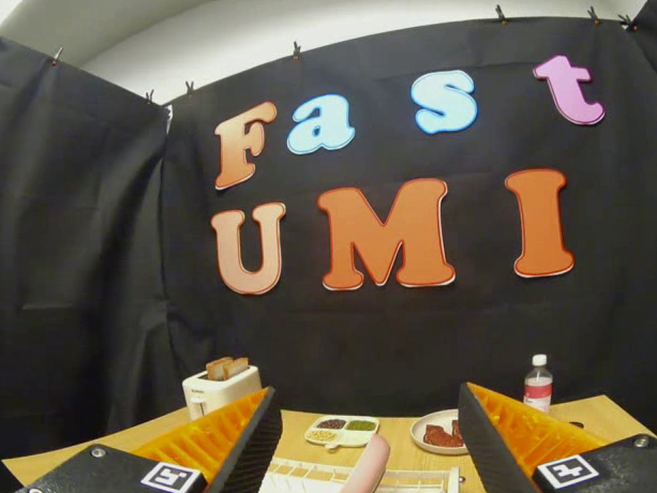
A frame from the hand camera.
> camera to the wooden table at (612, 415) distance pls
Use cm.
Roughly 45.6 centimetres.
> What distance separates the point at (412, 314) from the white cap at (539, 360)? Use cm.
Looks like 33.5 centimetres.
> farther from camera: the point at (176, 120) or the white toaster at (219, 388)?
Probably the point at (176, 120).
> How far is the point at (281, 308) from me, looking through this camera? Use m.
Roughly 0.956 metres from the viewpoint.
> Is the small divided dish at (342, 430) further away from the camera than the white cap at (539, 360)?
Yes
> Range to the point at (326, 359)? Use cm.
It's roughly 88.4 centimetres from the lens.
